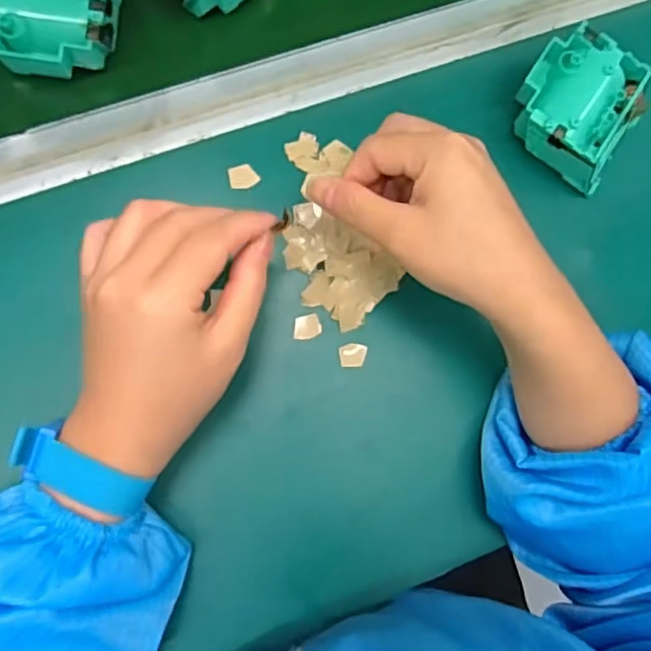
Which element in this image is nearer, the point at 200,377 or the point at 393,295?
the point at 200,377

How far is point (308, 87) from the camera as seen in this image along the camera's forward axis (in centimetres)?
42.8

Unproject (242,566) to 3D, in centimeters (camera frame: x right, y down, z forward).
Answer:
(-4.9, 14.6, 38.9)

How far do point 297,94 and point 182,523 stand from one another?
276 mm

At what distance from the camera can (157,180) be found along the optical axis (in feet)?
1.34

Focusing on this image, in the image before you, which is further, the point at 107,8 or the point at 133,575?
the point at 107,8

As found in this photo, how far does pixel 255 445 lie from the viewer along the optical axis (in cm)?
39.9

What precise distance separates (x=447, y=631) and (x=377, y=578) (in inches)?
2.97

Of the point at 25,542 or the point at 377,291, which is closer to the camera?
the point at 25,542

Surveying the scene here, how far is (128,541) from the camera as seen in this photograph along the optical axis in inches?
12.62

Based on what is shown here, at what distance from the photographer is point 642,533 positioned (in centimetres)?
32.9

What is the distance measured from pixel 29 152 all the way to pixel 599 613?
0.42 m

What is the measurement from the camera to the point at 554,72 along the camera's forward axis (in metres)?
0.41

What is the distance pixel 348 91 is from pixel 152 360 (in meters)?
0.23

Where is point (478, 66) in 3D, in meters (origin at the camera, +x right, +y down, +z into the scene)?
(0.104, -0.173, 0.443)

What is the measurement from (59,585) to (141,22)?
0.33 meters

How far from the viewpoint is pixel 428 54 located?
43.9 cm

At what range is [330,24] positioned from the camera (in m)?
0.46

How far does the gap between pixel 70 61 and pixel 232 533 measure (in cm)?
29.2

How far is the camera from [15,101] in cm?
41.3

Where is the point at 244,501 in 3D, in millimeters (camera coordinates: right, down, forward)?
(-49, 107, 395)
